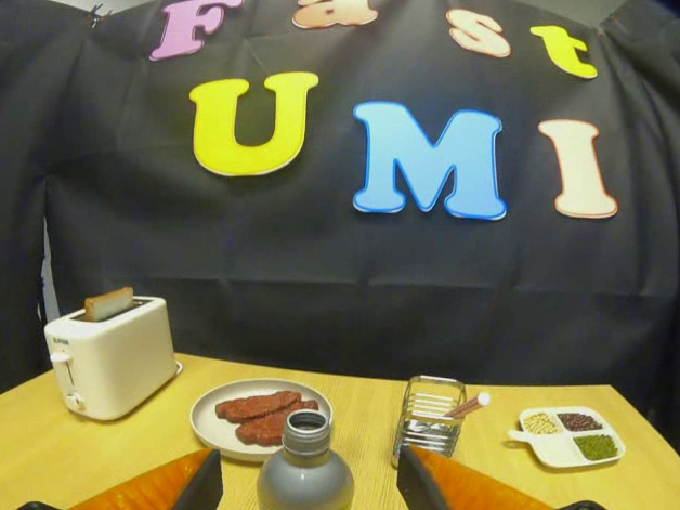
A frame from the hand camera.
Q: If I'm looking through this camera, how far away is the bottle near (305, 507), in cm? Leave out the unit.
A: 13.2
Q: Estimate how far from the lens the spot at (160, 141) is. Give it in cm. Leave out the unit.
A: 77.5
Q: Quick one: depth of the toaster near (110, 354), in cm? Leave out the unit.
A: 39.8
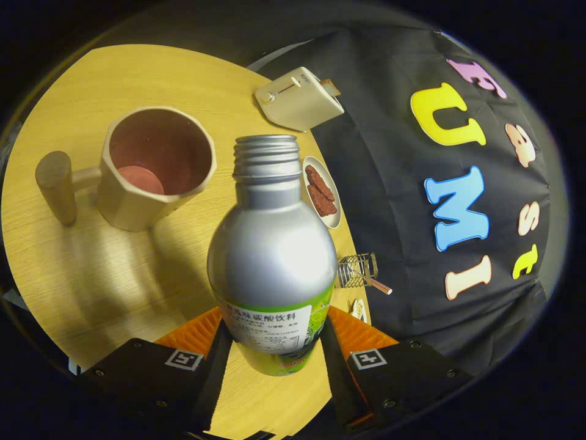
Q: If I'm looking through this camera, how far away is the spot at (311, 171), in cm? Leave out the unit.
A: 47.9
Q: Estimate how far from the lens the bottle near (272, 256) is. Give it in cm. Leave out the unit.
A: 7.1
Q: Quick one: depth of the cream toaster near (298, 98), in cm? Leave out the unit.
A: 36.1
